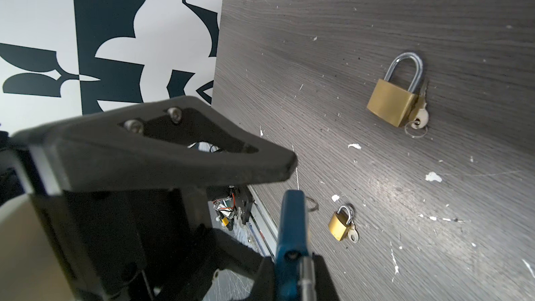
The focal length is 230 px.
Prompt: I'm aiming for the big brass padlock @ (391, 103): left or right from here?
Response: right

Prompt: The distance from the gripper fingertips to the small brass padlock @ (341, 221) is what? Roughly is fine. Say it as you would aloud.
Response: fifteen centimetres

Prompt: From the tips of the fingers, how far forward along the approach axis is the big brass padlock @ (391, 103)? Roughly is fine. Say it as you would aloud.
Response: eleven centimetres

